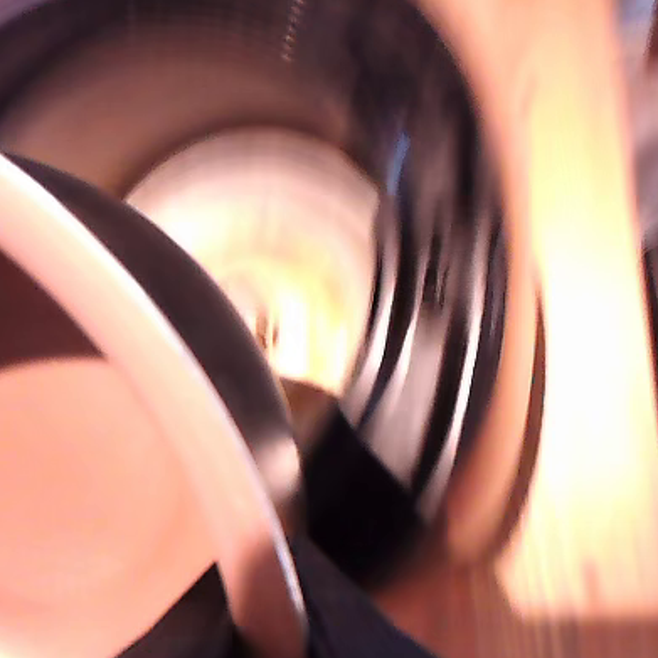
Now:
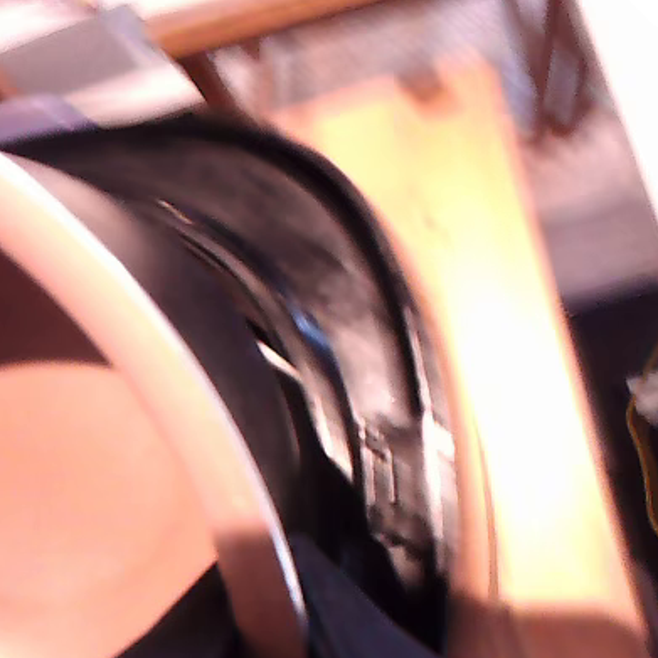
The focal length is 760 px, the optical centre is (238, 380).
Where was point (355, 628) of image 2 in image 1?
on the gripper
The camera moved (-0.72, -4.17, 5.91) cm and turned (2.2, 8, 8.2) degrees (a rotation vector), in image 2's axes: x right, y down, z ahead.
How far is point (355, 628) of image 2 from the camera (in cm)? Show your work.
In image 1: it moves with the camera, so can't triangulate
Estimated depth ≈ 9.5 cm
